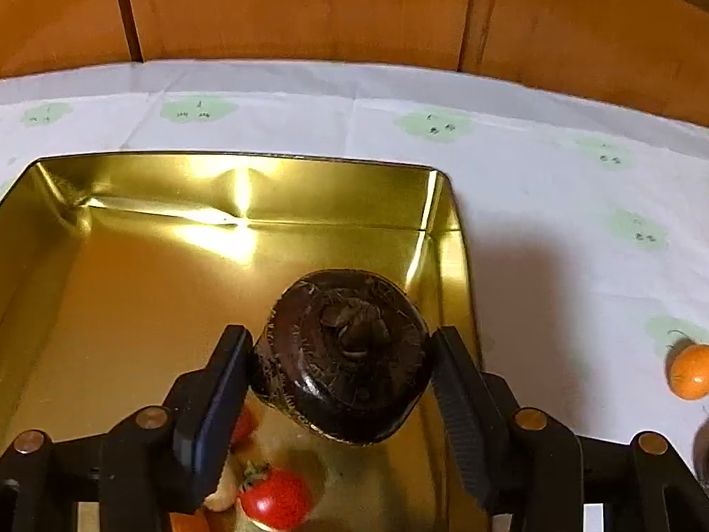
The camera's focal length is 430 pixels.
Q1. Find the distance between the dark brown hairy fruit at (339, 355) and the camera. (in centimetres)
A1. 10.0 centimeters

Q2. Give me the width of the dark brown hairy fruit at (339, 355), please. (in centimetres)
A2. 4.4 centimeters

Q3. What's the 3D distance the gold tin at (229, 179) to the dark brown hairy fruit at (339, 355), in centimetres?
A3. 17.0 centimeters

